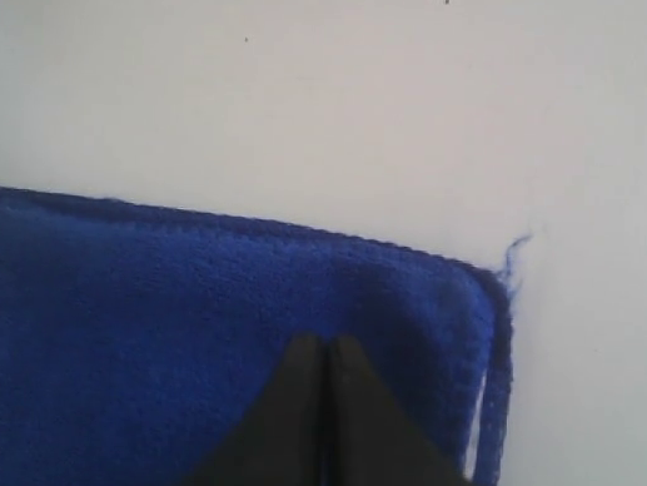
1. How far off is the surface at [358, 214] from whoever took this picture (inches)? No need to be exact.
From the viewpoint of this photo, the surface at [358, 214] is 7 inches away.
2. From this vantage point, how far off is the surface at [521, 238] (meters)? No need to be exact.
The depth of the surface at [521, 238] is 0.16 meters.
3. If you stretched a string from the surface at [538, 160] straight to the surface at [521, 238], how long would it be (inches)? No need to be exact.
The distance from the surface at [538, 160] to the surface at [521, 238] is 1 inch.
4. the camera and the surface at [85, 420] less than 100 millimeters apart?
no
